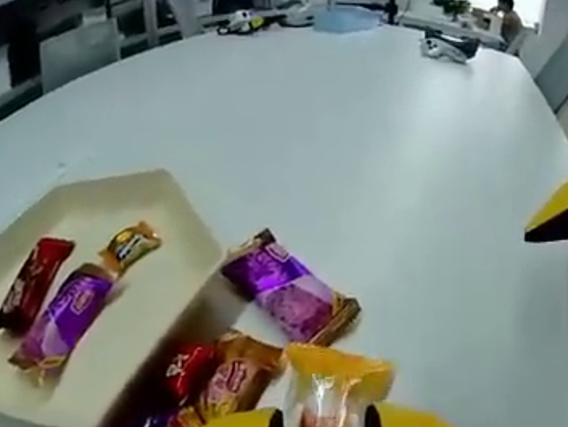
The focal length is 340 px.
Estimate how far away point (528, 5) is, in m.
3.20
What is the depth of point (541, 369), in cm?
16.5
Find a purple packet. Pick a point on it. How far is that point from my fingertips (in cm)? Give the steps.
Where the fingertips would meet: pixel (312, 388), depth ≈ 12.4 cm
Purple packet: pixel (271, 277), depth ≈ 18.8 cm
Forward = object depth - fingertip depth = 18.8 - 12.4 = 6.4 cm
Right of the fingertips ≈ -2.4 cm
Down from the fingertips ≈ -3.9 cm
Total distance = sqrt(forward^2 + right^2 + down^2) = sqrt(6.4^2 + (-2.4)^2 + (-3.9)^2) = 7.9 cm
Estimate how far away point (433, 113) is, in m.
0.44
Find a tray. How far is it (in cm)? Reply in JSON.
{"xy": [160, 289], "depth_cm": 19.3}
